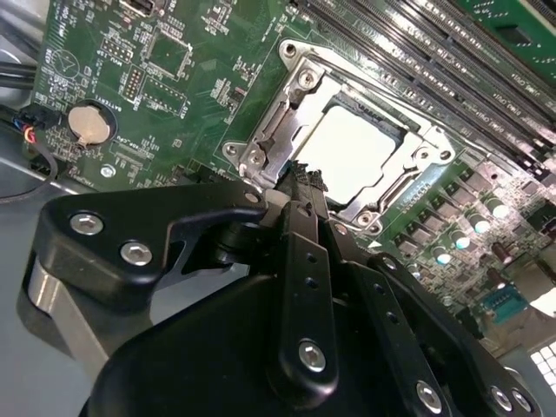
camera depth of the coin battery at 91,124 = 166 mm
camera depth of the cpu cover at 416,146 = 166 mm
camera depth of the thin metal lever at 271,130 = 165 mm
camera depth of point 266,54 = 152 mm
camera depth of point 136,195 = 86 mm
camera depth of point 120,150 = 180 mm
